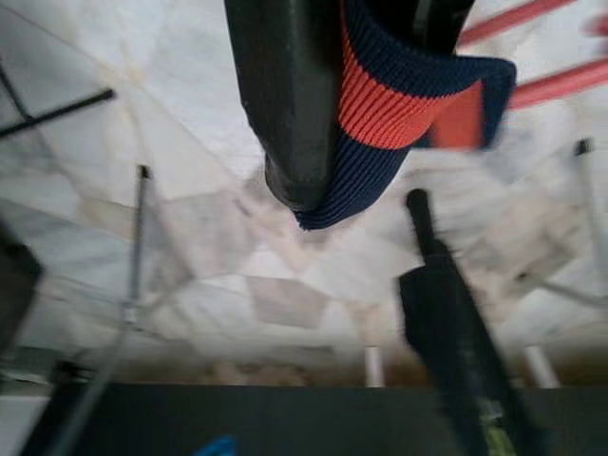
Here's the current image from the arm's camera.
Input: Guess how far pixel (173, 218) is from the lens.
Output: around 100.8 centimetres
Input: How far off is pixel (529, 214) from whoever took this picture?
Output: around 94.7 centimetres
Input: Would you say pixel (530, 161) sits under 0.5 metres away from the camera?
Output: no
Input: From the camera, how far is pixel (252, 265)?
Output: around 111.0 centimetres
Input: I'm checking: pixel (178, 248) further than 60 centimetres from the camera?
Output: yes
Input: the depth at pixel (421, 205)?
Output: around 81.0 centimetres
